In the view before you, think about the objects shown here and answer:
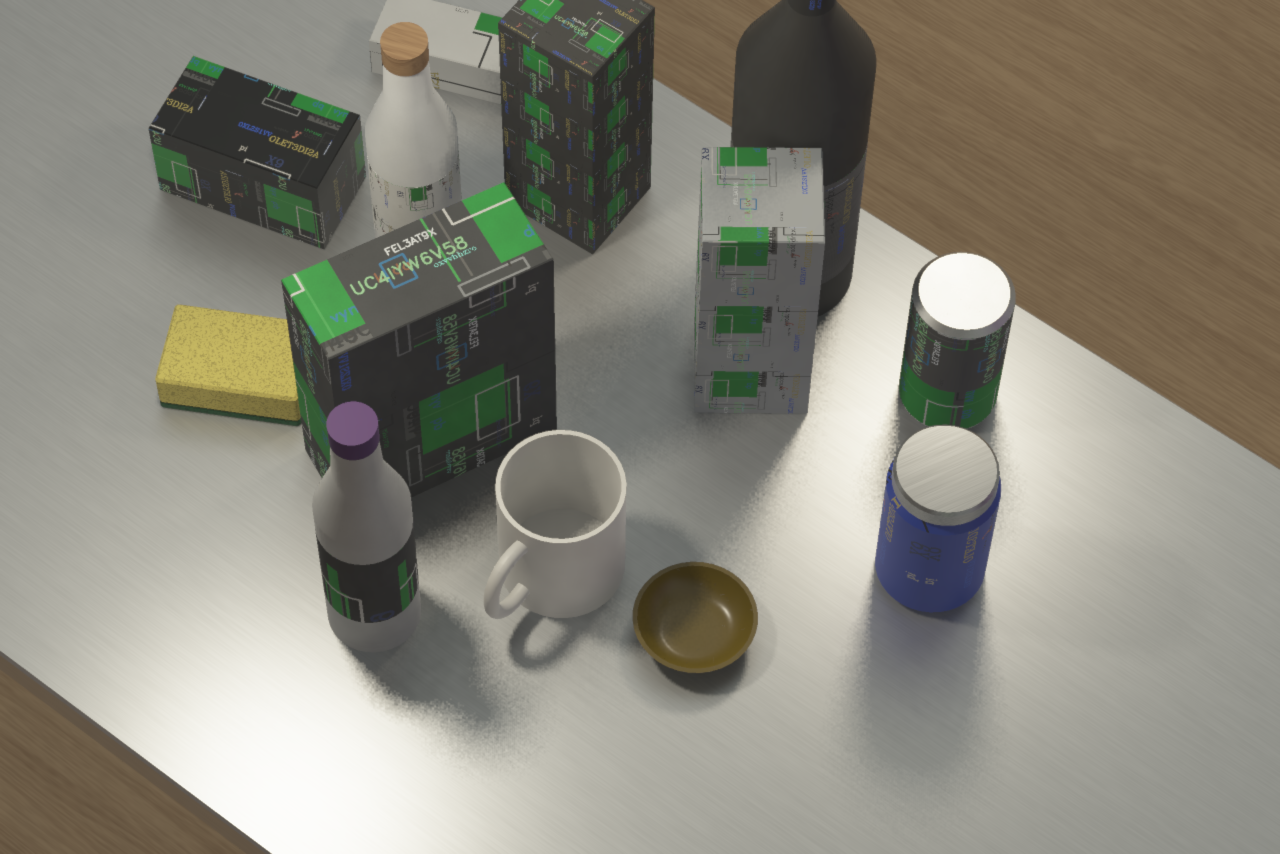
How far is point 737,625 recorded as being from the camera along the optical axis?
2.17 meters

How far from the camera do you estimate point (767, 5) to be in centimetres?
360.1

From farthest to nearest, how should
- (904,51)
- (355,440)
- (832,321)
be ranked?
(904,51) > (832,321) > (355,440)

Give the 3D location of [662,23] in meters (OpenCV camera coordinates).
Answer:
(0.024, -0.424, 3.587)

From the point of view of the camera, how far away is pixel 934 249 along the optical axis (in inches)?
135.53

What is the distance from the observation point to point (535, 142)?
2263 mm

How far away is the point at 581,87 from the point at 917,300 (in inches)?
9.97

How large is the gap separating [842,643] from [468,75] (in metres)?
0.50

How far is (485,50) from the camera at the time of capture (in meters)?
2.37

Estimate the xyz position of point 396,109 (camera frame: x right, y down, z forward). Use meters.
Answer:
(-0.155, -0.202, 2.170)

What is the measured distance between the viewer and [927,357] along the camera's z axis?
2191 mm

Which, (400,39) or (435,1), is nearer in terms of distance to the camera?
(400,39)

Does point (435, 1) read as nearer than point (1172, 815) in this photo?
No

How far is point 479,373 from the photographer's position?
2.15m

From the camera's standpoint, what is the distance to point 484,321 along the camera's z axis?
209.9 centimetres

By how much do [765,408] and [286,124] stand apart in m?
0.38

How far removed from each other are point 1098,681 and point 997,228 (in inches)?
52.92
